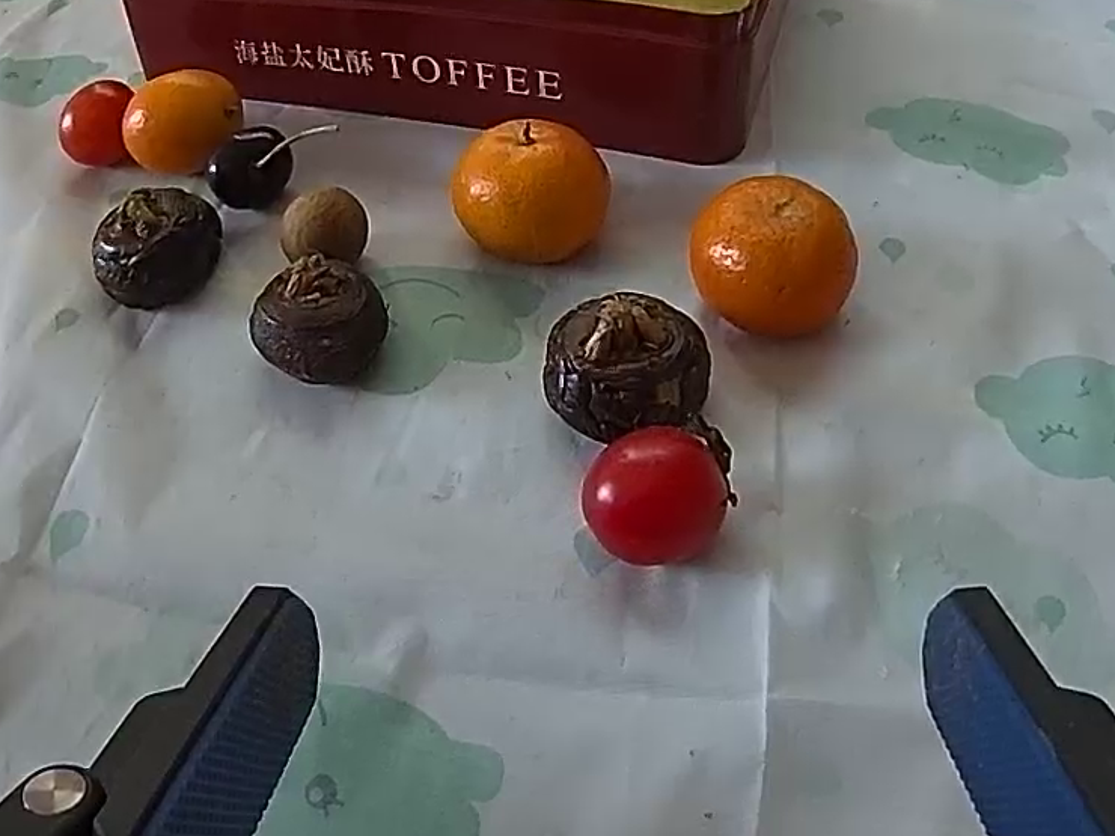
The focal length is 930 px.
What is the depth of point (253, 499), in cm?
19.9
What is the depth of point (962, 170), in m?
0.28
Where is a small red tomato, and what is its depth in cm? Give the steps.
Location: (654, 488)
Edge pixels: (590, 531), (718, 467)
Size in the image = √((718 − 590)² + (531 − 467)²) = 143 px
True size ≈ 2.8 cm
Distance = focal length × true size / size in the image = 930 × 2.8 / 143 = 18.2 cm
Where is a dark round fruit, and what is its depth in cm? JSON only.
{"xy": [160, 237], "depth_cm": 22.8}
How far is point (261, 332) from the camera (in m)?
0.21
